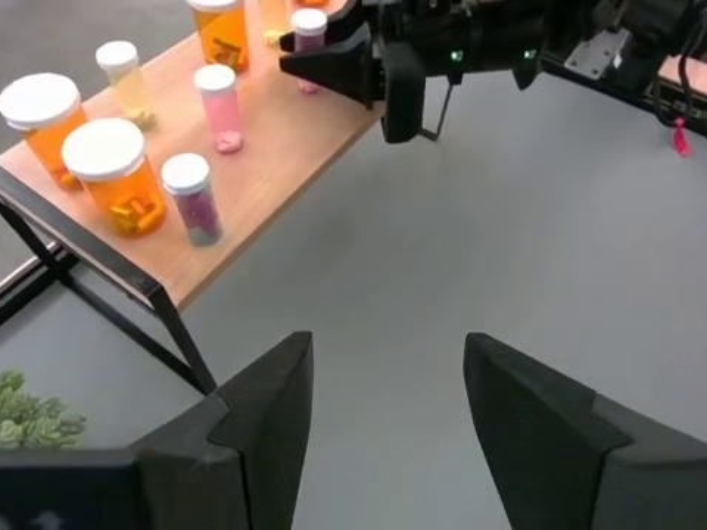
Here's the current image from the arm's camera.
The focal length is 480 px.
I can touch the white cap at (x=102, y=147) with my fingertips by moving 15.1 centimeters to the left, 2.8 centimeters up and 18.1 centimeters forward.
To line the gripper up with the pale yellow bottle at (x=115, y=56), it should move 17.0 centimeters to the left and 8.2 centimeters up.
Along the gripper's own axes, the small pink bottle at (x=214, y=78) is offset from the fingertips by 9.9 centimeters to the left, 6.7 centimeters up and 24.3 centimeters forward.
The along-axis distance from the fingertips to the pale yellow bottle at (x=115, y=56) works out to 25.7 centimeters.
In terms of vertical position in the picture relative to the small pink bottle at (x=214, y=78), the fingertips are further down.
